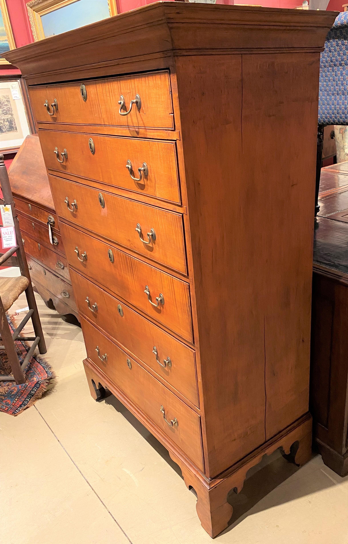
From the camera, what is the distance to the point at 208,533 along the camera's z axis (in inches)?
59.4

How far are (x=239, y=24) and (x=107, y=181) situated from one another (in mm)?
627

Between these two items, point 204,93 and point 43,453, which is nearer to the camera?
point 204,93

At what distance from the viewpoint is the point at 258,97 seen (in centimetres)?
110

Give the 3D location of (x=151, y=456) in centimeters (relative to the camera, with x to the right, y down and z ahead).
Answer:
(-10, 83, 187)

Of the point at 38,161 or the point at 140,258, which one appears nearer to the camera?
the point at 140,258

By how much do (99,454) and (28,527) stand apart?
40cm

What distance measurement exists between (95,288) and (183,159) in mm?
961

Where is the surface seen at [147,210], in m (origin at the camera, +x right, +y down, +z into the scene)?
(-0.08, -0.18, 1.23)

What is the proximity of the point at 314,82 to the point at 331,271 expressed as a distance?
2.07ft

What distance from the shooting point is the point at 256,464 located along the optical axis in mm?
1660

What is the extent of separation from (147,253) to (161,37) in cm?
61

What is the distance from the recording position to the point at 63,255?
2.56m

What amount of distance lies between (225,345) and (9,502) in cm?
121

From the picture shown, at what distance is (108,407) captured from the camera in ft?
7.22

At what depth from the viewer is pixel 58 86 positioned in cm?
149

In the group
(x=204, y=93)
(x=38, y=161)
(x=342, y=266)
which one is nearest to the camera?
(x=204, y=93)

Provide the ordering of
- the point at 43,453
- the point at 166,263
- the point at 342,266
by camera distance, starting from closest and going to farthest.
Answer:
the point at 166,263
the point at 342,266
the point at 43,453

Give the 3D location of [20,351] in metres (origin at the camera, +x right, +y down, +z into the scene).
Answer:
(-1.00, 0.52, 2.71)

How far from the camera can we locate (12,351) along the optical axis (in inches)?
89.4

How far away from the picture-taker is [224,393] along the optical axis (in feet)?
4.41

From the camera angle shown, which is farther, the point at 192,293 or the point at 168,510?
the point at 168,510

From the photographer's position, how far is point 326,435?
5.59 feet
